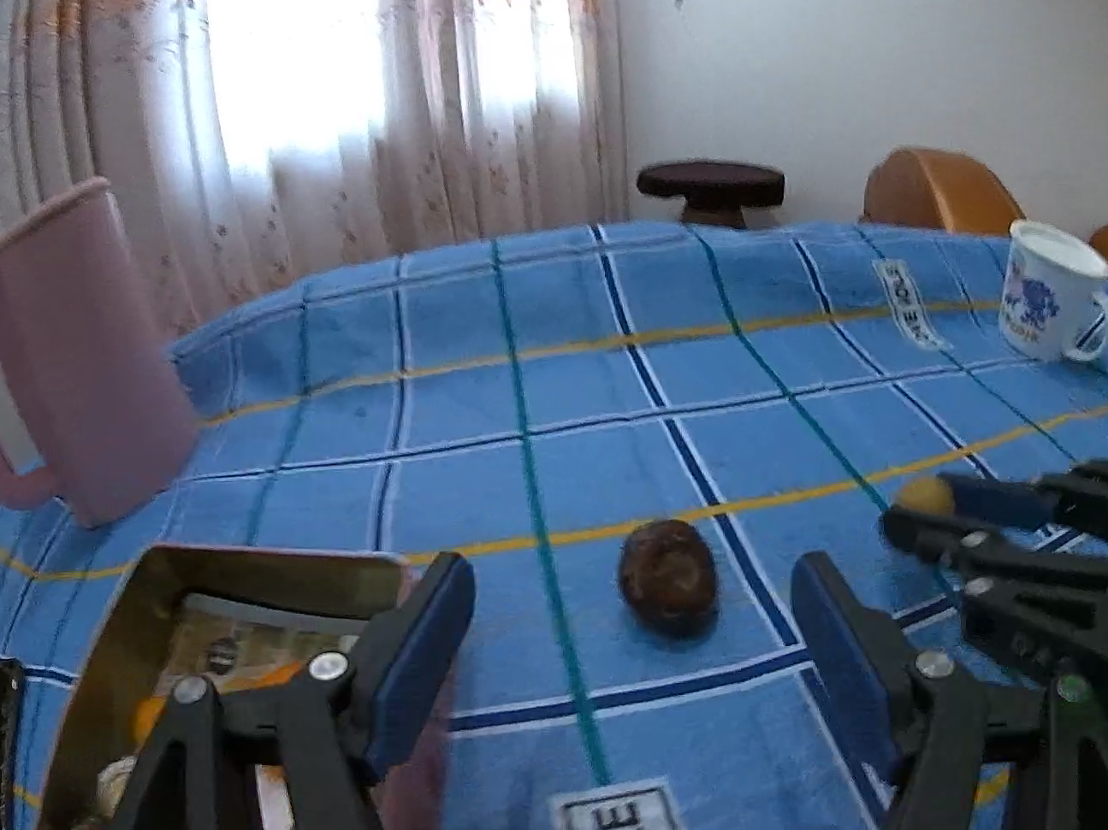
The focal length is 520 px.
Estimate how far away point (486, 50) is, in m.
1.281
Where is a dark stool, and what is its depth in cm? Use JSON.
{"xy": [709, 185], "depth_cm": 182.4}
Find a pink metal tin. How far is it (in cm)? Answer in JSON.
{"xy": [216, 565], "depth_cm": 16.1}
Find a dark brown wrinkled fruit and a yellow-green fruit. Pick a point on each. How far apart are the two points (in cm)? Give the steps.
Dark brown wrinkled fruit: at (666, 588), depth ≈ 17.0 cm
Yellow-green fruit: at (926, 496), depth ≈ 17.8 cm
Offset in the image plane ≈ 10.6 cm
Depth offset = 17.8 - 17.0 = 0.8 cm
Straight-line distance = √(offset in the image plane² + depth offset²) = √(10.6² + 0.8²) = 10.6 cm
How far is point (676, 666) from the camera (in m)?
0.171
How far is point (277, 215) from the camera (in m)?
0.858
